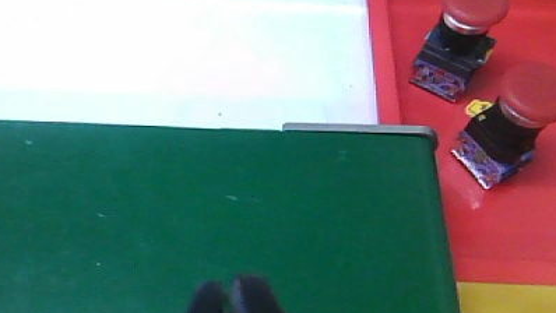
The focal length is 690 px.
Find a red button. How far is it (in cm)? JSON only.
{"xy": [475, 2], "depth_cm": 39.1}
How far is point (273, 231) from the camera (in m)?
0.319
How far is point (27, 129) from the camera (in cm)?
34.3
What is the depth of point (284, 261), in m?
0.312
